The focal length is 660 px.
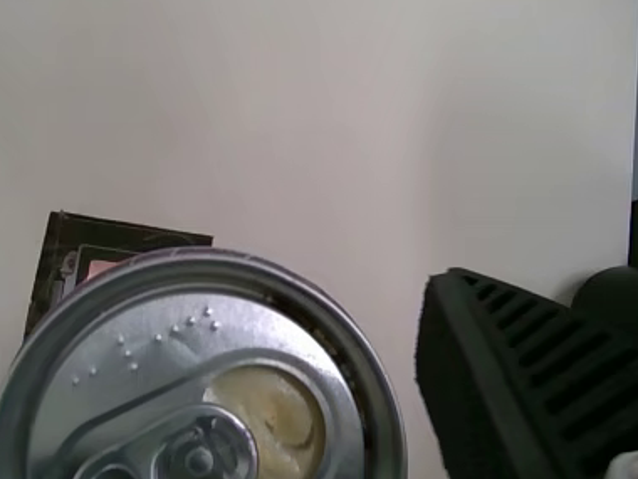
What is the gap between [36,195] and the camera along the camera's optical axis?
22.5cm

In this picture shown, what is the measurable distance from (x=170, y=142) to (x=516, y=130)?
0.136 metres

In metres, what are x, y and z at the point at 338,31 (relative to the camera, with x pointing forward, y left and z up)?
(0.256, -0.007, 0.081)

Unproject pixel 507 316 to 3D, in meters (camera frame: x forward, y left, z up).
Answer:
(0.105, -0.029, -0.012)

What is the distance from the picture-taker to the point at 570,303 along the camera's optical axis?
0.875 feet

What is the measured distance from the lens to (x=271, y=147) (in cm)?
24.6

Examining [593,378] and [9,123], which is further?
[9,123]

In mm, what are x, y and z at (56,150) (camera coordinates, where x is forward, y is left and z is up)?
(228, 95, 32)

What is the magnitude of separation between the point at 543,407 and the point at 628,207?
214mm

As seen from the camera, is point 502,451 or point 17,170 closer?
point 502,451

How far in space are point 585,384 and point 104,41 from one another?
0.207 metres

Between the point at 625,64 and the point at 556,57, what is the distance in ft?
0.100

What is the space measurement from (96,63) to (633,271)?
211mm

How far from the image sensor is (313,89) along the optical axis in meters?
0.251

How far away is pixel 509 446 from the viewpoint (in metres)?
0.083

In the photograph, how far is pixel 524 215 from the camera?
0.871 ft

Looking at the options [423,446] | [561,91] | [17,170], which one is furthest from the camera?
[561,91]

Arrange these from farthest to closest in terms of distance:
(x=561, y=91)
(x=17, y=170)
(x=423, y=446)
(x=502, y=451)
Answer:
(x=561, y=91), (x=423, y=446), (x=17, y=170), (x=502, y=451)

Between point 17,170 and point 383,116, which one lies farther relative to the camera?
point 383,116

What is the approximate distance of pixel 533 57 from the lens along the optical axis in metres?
0.273

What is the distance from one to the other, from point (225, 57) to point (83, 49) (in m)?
0.053

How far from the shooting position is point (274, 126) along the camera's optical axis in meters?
0.247

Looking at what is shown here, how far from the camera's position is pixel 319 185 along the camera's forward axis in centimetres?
24.8
